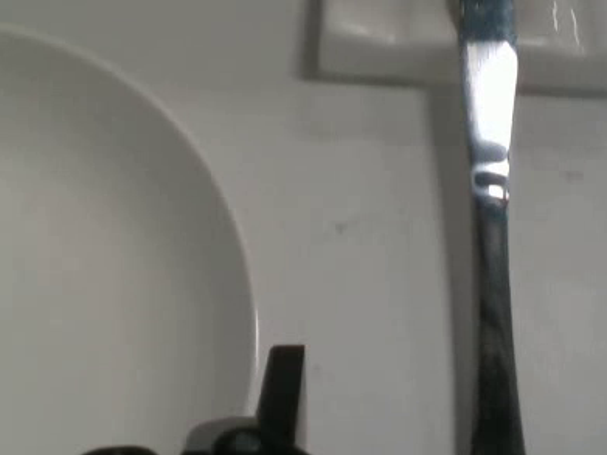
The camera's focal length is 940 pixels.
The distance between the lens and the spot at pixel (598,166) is twelve inches.
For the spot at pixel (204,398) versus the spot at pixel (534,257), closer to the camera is the spot at pixel (204,398).
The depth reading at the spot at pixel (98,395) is ten inches.
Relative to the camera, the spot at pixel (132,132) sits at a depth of eleven inches.
